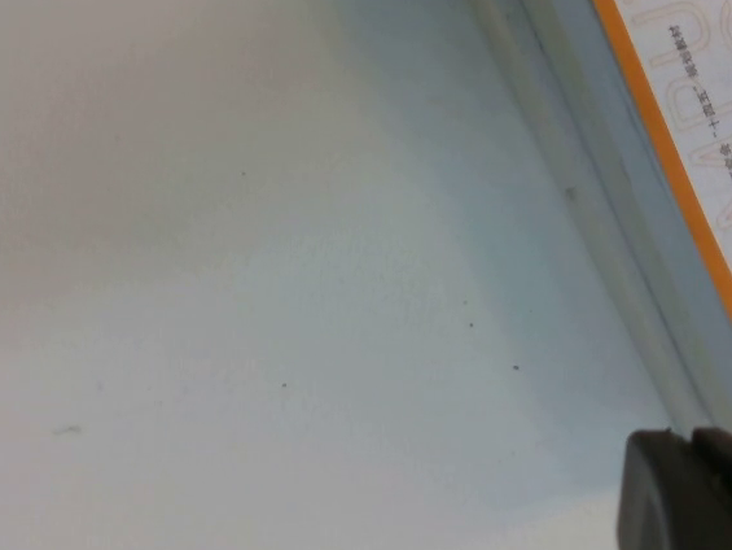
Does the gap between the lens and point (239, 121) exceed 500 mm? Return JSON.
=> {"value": false}
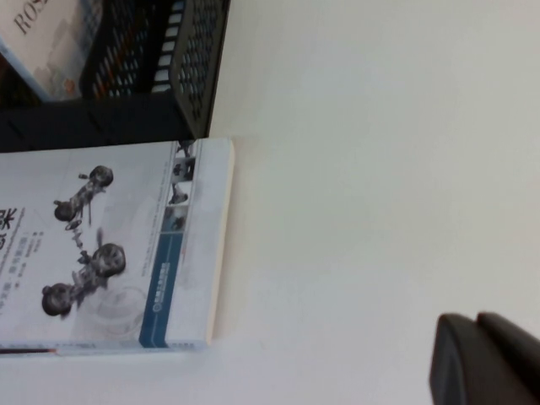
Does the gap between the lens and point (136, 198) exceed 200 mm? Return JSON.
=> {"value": true}
